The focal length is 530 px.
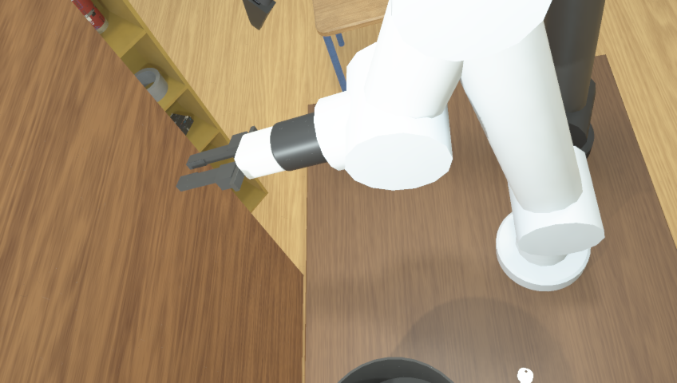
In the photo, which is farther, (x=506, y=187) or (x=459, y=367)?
(x=506, y=187)

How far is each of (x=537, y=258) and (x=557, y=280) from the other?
0.138ft

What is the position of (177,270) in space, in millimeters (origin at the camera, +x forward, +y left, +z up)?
(1047, 320, -156)

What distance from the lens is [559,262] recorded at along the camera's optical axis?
75.3 centimetres

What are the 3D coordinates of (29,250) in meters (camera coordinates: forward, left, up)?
(0.686, 0.403, -0.077)

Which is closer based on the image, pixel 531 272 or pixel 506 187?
pixel 531 272

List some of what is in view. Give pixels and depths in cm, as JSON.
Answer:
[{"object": "key", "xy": [524, 376], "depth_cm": 72.2}]

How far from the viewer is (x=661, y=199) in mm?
1744

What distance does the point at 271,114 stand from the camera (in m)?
2.326

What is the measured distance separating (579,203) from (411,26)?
0.370m

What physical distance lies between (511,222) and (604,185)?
169 millimetres

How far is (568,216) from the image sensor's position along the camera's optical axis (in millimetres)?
599

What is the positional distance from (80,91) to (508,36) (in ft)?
2.320

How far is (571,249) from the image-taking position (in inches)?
25.99

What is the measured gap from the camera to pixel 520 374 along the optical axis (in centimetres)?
72.4

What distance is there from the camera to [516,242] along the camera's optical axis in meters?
0.773

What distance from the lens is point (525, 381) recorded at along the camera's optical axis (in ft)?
2.359
